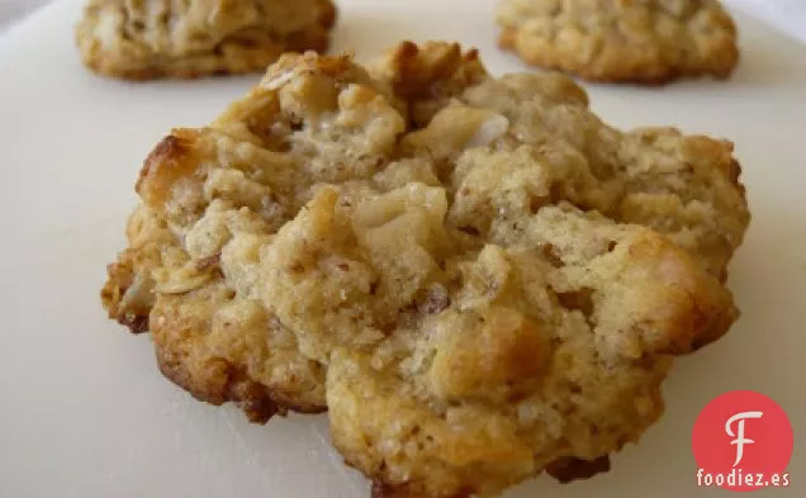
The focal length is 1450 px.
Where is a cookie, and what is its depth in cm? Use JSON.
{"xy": [431, 265], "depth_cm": 16.5}
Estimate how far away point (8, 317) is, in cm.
19.2
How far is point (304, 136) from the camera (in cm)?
18.6
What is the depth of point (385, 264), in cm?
16.5
